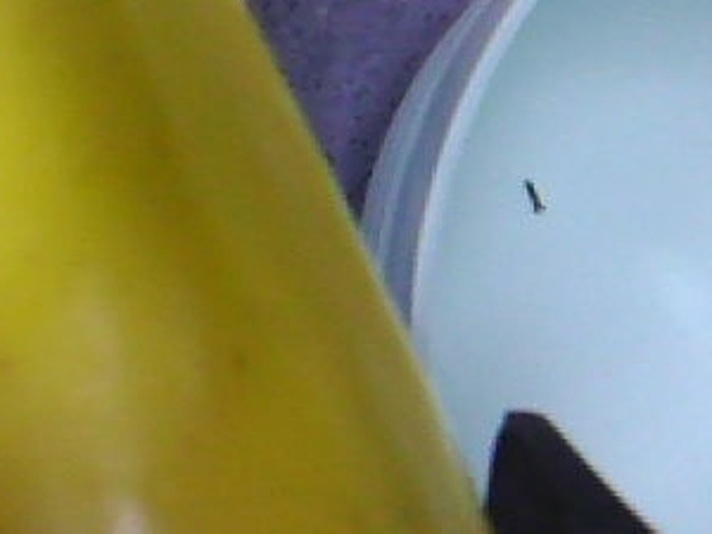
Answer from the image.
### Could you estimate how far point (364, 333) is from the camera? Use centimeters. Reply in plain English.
9.1 cm from the camera.

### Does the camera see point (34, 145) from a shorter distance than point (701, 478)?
Yes

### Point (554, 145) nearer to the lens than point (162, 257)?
No

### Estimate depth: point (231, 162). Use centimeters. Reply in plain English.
Point (231, 162) sits about 8.2 cm away.

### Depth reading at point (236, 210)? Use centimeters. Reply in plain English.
Depth: 8.2 cm.

